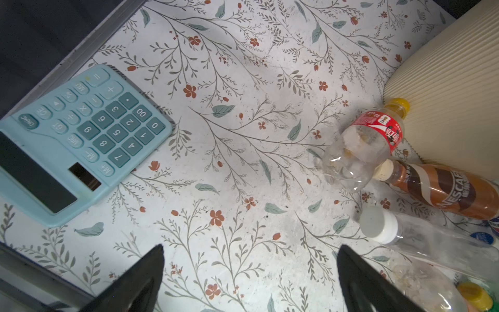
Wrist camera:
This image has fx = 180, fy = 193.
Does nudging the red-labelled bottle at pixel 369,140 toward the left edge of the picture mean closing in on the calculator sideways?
yes

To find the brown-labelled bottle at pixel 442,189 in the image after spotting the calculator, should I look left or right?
right

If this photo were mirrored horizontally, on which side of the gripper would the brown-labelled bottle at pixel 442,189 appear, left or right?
left

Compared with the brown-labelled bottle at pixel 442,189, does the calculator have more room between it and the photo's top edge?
no

